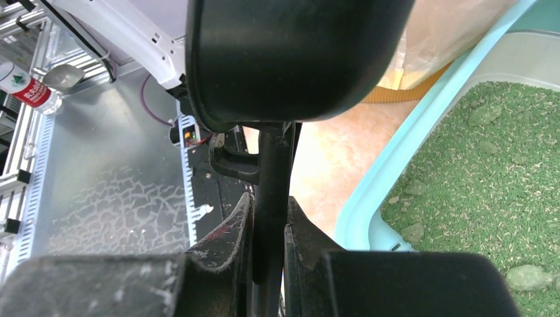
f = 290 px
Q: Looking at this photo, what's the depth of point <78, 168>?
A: 629 millimeters.
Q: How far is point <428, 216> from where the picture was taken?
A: 414 millimeters.
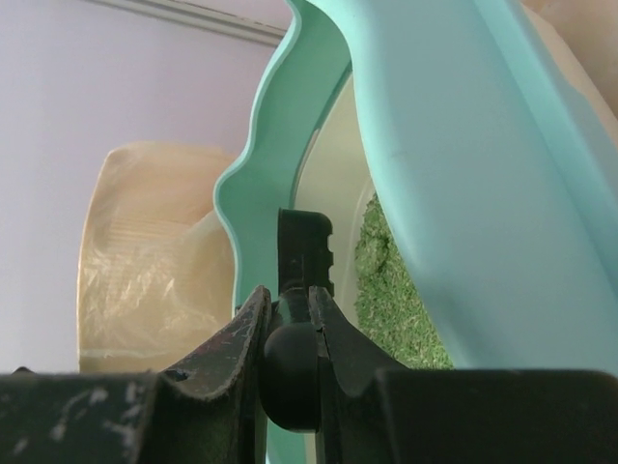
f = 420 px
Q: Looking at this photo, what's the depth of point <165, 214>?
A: 430 millimeters.
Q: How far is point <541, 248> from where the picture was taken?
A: 139 millimeters.
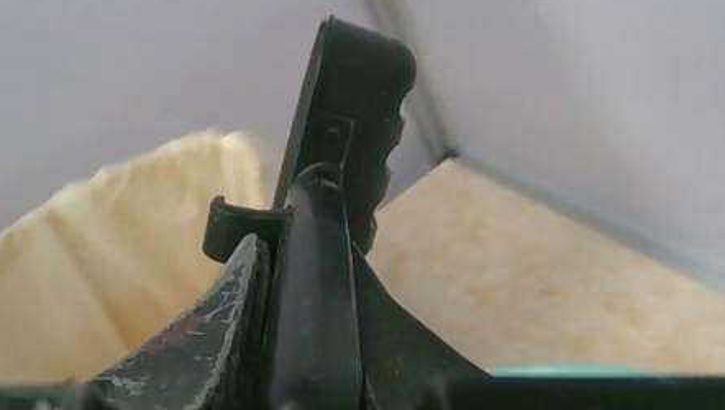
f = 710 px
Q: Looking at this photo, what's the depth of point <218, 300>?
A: 106 millimeters.
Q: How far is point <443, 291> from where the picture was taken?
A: 752 millimeters.
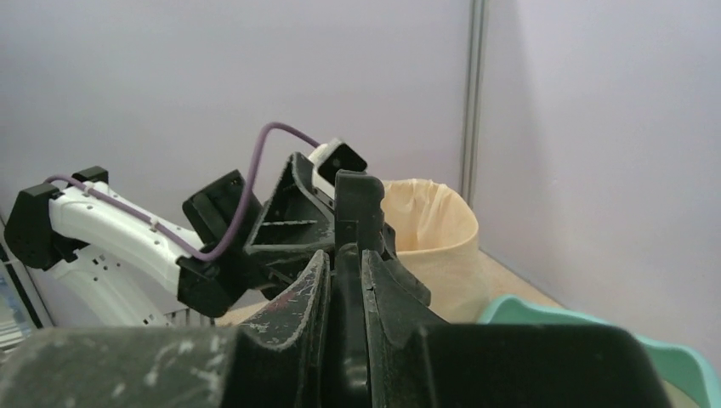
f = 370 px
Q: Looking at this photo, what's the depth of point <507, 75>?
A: 848 millimeters.
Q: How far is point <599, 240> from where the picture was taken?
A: 720 millimeters.
